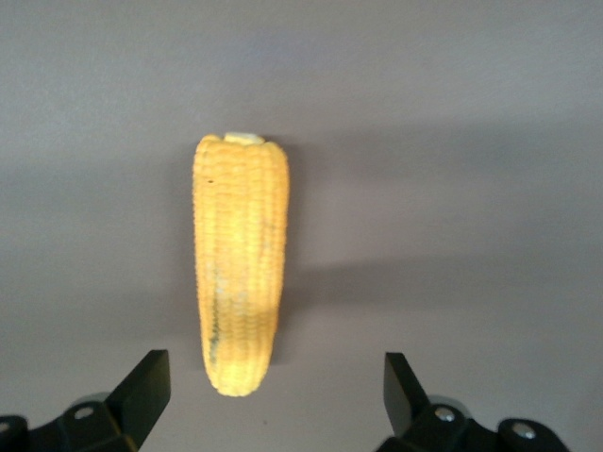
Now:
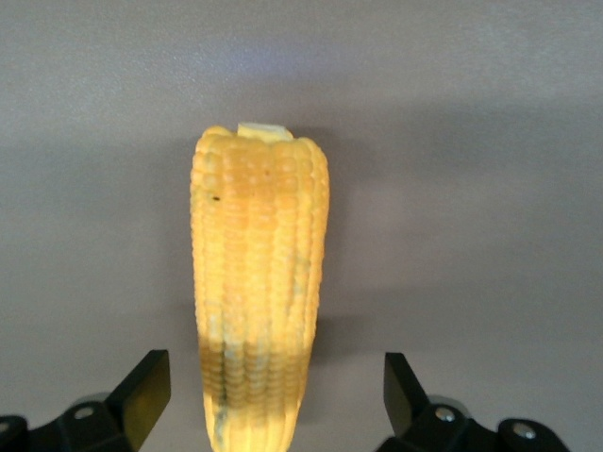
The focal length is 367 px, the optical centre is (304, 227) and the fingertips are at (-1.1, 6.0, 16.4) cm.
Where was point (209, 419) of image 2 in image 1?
[205, 346]
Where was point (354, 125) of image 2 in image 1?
[311, 134]
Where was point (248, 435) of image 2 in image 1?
[233, 368]
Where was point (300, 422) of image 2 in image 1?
[272, 363]
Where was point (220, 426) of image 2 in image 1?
[213, 349]
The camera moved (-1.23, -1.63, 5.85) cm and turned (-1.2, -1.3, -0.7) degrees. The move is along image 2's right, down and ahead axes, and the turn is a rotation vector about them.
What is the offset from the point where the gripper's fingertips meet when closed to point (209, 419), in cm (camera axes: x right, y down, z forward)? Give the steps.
Match in image 1: (205, 346)
Lens distortion: small
With the camera's turn undone = (205, 346) rotated by (1.2, 1.3, 0.7) degrees = (213, 336)
Parallax in y = 336 − 419 = -83 px
Pixels from centre = 336 − 227 = 109 px
Depth = (focal length × move down − pixels from centre × move ahead) ÷ parallax = (367 × (-1.63) − 109 × 5.85) ÷ (-83) = (-598.21 − 637.65) ÷ (-83) = -1235.86 ÷ (-83) = 14.9 cm
Right of the camera = (x − centre x) × depth ÷ focal length = (209 − 304) × 14.9 ÷ 367 = -3.9 cm
Down from the camera = (y − centre y) × depth ÷ focal length = (419 − 227) × 14.9 ÷ 367 = 7.8 cm
From the fingertips = (right, down, depth) − fingertips = (-3.9, 7.8, 14.9) − (-1.1, 6.0, 16.4) = (-2.8, 1.8, -1.5) cm
Between the fingers? maybe
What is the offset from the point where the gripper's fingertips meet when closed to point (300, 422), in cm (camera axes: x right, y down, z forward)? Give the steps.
Match in image 1: (272, 363)
Lens distortion: small
With the camera's turn undone = (272, 363) rotated by (1.2, 1.3, 0.7) degrees = (279, 354)
Parallax in y = 354 − 422 = -68 px
Pixels from centre = 354 − 227 = 127 px
Depth = (focal length × move down − pixels from centre × move ahead) ÷ parallax = (367 × (-1.63) − 127 × 5.85) ÷ (-68) = (-598.21 − 742.95) ÷ (-68) = -1341.16 ÷ (-68) = 19.7 cm
Right of the camera = (x − centre x) × depth ÷ focal length = (300 − 304) × 19.7 ÷ 367 = -0.2 cm
Down from the camera = (y − centre y) × depth ÷ focal length = (422 − 227) × 19.7 ÷ 367 = 10.5 cm
From the fingertips = (right, down, depth) − fingertips = (-0.2, 10.5, 19.7) − (-1.1, 6.0, 16.4) = (0.9, 4.5, 3.3) cm
Between the fingers? no
